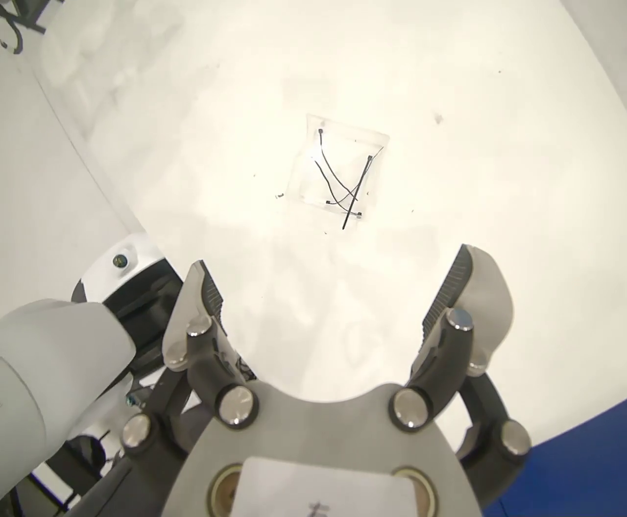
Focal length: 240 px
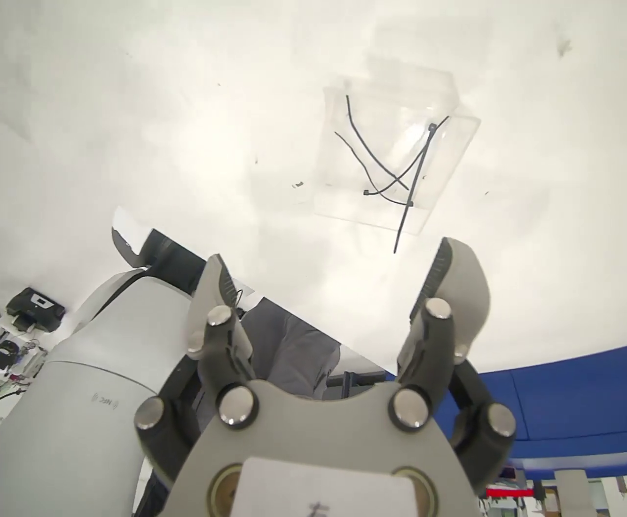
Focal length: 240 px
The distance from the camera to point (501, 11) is 4.6 inches.
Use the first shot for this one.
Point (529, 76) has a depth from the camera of 8.9 inches.
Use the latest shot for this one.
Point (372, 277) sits 11.7 inches from the camera.
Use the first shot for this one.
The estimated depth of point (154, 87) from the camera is 11.8 inches.
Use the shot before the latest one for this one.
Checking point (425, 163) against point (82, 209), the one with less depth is point (425, 163).
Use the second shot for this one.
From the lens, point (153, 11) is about 5.6 inches away.
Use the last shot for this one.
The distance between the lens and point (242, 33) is 5.7 inches.
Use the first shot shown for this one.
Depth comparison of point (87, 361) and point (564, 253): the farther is point (87, 361).
